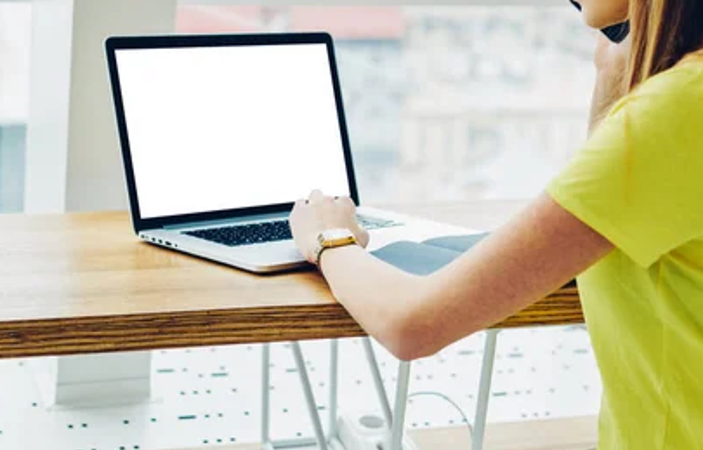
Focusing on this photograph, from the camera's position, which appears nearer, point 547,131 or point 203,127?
point 203,127

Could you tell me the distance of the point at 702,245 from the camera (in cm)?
127

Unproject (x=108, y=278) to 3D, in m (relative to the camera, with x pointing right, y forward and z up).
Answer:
(-0.29, 1.64, -0.06)

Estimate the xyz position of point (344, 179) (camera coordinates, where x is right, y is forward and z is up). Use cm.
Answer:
(-1, 205, 7)

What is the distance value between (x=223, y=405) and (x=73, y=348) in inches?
60.0

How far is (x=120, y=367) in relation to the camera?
290cm

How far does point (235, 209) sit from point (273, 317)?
435mm

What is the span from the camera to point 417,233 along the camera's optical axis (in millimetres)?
1909

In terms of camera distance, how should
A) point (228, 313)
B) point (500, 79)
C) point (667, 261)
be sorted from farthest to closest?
1. point (500, 79)
2. point (228, 313)
3. point (667, 261)

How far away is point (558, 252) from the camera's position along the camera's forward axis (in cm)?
126

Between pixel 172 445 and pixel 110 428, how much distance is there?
0.51 feet

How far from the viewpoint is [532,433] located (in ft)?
9.63

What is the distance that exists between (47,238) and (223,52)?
1.23 ft

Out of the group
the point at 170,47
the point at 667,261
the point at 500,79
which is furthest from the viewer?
the point at 500,79

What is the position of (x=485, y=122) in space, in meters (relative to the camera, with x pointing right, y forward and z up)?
(0.36, 3.61, 0.27)

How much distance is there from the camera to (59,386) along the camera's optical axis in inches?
113

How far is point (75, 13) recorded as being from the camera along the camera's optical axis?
8.50ft

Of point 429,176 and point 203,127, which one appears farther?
point 429,176

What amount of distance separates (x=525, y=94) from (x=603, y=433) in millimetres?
2276

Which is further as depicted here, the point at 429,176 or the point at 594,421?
the point at 429,176

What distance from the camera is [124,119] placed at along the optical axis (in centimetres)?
187

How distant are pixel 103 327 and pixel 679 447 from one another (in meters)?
0.62

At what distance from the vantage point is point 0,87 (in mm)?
3074
